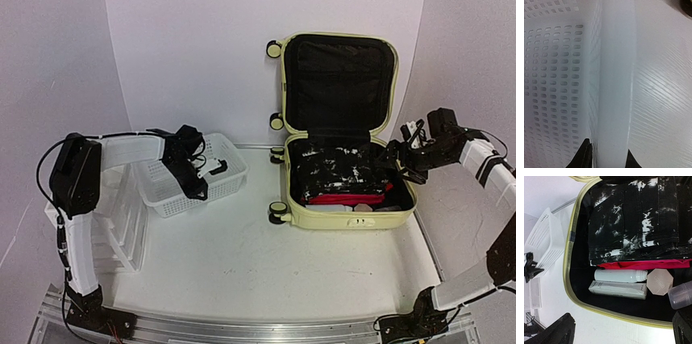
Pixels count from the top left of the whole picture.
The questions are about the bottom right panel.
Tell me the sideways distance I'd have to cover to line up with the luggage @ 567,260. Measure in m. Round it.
Left by 0.16 m
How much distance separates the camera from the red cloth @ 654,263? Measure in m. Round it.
Roughly 0.26 m
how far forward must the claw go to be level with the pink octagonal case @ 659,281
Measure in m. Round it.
Roughly 0.16 m
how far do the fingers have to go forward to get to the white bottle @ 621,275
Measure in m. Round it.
Roughly 0.20 m
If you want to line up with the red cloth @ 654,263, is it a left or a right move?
Right
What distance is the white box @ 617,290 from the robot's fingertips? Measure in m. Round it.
Roughly 0.21 m
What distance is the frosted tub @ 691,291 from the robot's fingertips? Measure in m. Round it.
Roughly 0.18 m
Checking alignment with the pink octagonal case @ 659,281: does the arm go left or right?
Right
